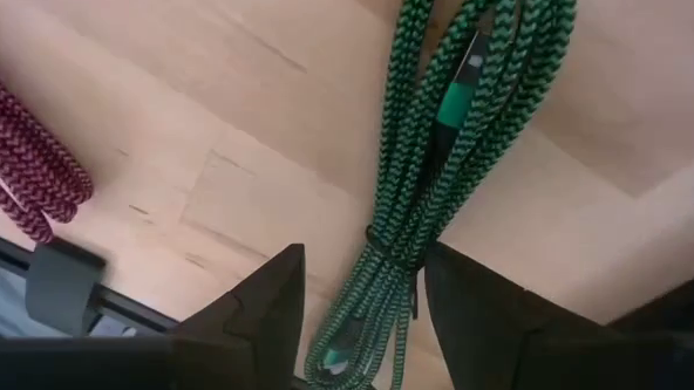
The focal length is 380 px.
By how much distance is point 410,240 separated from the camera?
11.3 cm

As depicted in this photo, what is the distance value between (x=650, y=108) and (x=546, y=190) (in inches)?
1.22

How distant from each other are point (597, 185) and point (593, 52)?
0.039 m

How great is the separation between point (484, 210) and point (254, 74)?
7.9 cm

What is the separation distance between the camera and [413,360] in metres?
0.167

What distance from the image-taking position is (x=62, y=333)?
178 mm

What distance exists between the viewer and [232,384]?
0.154 feet

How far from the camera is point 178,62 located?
0.102 metres

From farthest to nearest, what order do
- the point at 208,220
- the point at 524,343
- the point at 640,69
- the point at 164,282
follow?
the point at 164,282
the point at 208,220
the point at 640,69
the point at 524,343

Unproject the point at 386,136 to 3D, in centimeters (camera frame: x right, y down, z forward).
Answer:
(1.0, -1.5, 9.9)

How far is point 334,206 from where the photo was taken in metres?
0.124

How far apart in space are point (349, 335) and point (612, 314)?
0.095m

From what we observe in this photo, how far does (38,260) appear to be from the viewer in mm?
148

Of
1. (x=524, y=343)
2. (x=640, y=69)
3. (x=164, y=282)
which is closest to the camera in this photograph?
(x=524, y=343)

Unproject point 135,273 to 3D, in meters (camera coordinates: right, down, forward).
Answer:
(-0.089, 0.033, 0.156)

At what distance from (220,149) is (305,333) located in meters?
0.091

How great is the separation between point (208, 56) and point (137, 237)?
8.1 cm

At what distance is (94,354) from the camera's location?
0.033 meters

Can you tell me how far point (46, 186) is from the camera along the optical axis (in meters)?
0.113

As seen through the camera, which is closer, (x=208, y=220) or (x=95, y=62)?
(x=95, y=62)

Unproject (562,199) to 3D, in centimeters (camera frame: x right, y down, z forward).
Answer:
(6.3, 0.1, 11.3)

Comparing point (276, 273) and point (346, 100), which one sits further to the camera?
point (346, 100)
